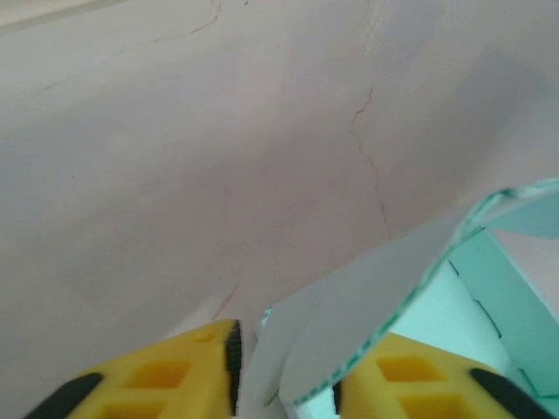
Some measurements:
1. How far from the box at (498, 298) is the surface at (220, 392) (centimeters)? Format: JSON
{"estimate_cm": 21.0}
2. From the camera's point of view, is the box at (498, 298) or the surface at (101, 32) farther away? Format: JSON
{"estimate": "surface at (101, 32)"}
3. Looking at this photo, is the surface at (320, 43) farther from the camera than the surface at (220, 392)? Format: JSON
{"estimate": true}
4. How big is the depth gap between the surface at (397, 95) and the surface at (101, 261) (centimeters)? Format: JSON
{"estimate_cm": 12.4}
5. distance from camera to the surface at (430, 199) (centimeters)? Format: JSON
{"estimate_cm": 27.0}
